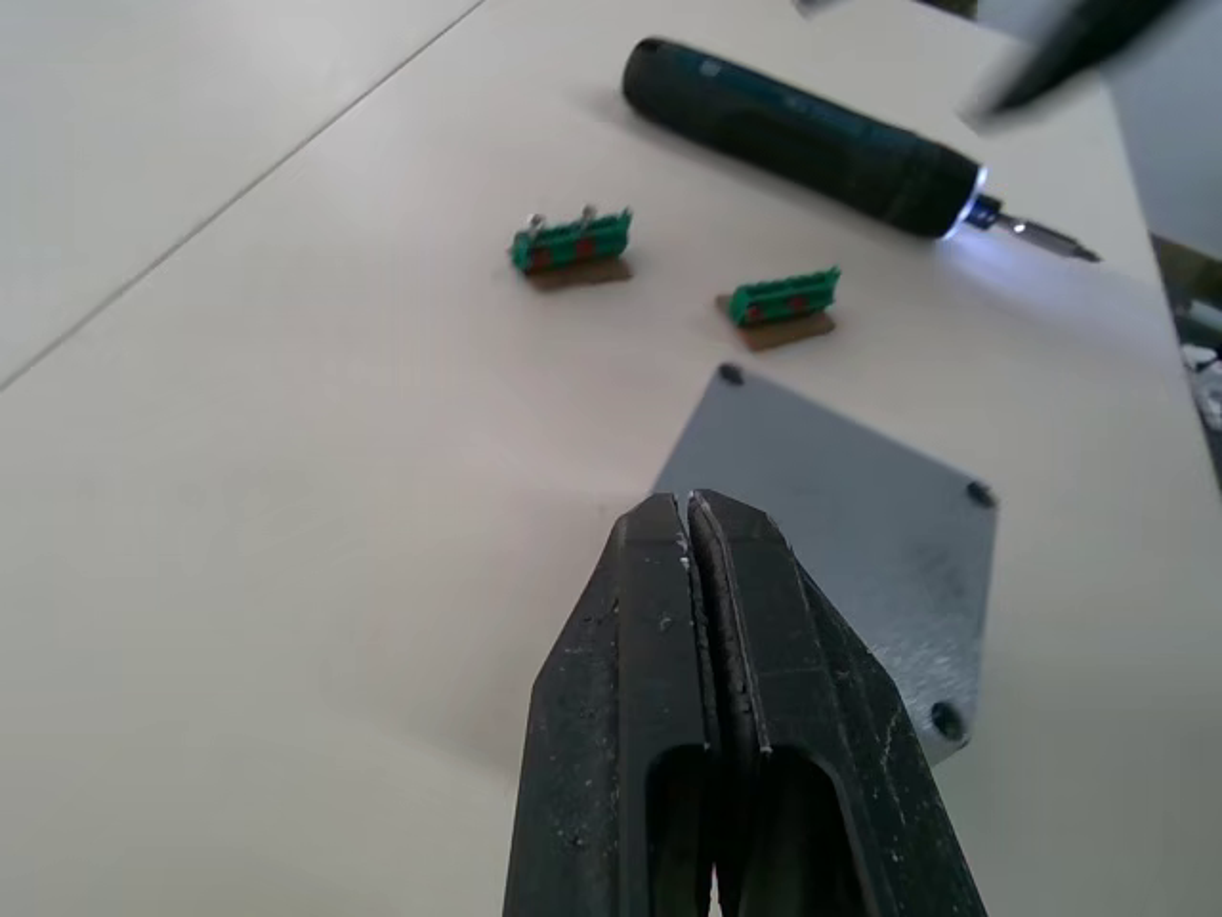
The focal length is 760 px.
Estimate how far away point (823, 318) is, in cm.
28.5
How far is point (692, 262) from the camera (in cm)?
29.3
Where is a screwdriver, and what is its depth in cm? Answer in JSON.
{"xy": [898, 176], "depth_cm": 31.3}
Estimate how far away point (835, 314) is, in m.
0.29
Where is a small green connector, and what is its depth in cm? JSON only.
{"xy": [795, 297], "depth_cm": 27.0}
